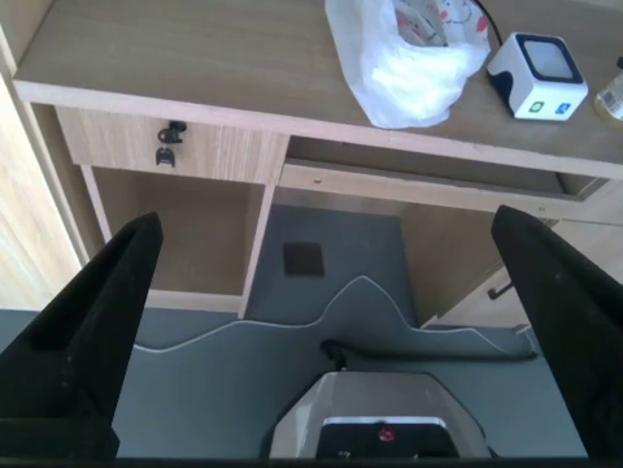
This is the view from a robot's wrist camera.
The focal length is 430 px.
Seen from the camera, pixel (35, 103) lies at a depth of 20 inches.
Of pixel (521, 151) and pixel (234, 371), nearest the camera position is pixel (521, 151).
Comparing how far pixel (151, 159) and pixel (453, 304) are from the camera, the nearer is pixel (151, 159).
A straight line from pixel (222, 375) to pixel (393, 328) would be 19 inches long.
A straight line from pixel (151, 159) to pixel (234, 371) would be 24 inches long.
Of pixel (393, 328) and pixel (222, 375), the camera is closer to pixel (222, 375).
